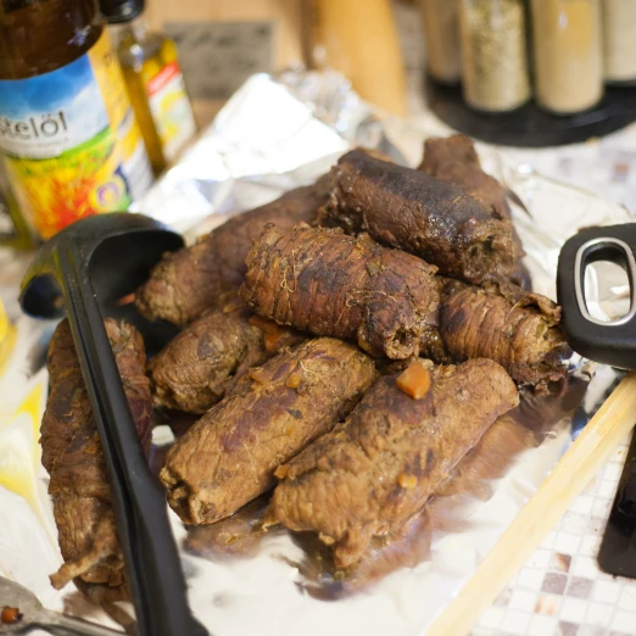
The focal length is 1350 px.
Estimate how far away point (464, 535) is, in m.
0.70
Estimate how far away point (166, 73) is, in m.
0.90
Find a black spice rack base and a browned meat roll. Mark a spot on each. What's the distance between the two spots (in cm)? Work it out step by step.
Black spice rack base: pixel (545, 122), depth ≈ 97.7 cm
Browned meat roll: pixel (87, 455), depth ≈ 71.1 cm
Difference across the image ≈ 35.2 cm
Depth difference = 97.7 - 71.1 = 26.6 cm
Straight-line distance = sqrt(difference across the image^2 + depth difference^2) = sqrt(35.2^2 + 26.6^2) = 44.1 cm
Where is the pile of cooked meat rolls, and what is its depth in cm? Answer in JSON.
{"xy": [316, 358], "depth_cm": 72.2}
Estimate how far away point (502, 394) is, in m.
0.70
